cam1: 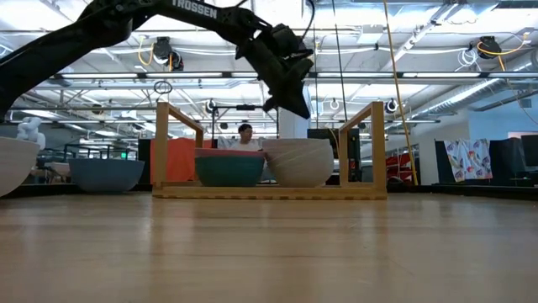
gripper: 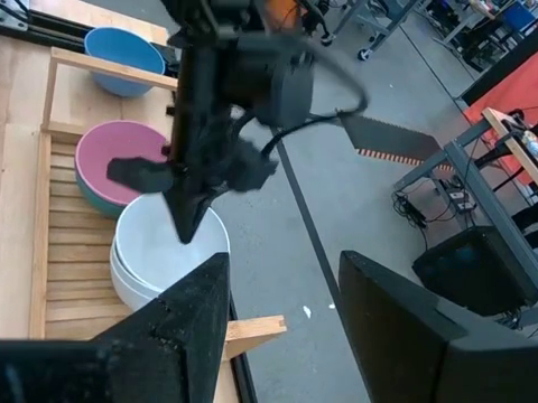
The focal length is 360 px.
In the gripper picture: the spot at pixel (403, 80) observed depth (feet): 14
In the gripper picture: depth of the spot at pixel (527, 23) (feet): 19
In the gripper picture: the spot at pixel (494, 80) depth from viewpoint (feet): 15
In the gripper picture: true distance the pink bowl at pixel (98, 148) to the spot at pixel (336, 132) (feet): 8
